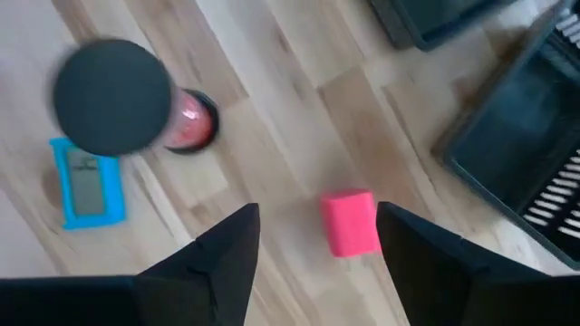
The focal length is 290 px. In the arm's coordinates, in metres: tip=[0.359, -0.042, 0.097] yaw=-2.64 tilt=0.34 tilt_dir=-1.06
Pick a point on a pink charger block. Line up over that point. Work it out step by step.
Pink charger block: at (347, 206)
Going straight down, the gripper lands at: (311, 185)
Error right in the picture ≈ 0.022 m
Error up in the picture ≈ -0.011 m
Picture right, in the arm's axes = (cos(yaw), sin(yaw)) = (cos(-2.64), sin(-2.64)) = (-0.877, -0.481)
Picture up, in the arm's axes = (-sin(yaw), cos(yaw)) = (0.481, -0.877)
Move = error right × picture right + error up × picture up = 0.022 × (-0.877, -0.481) + (-0.011) × (0.481, -0.877) = (-0.025, -0.001) m
Goal = tip + move = (0.359, -0.042) + (-0.025, -0.001) = (0.334, -0.043) m
Distance to move = √((-0.025)² + (-0.001)²) = 0.025 m
Lined up to begin with (within 0.02 m)? 0.025 ≥ 0.02, so no
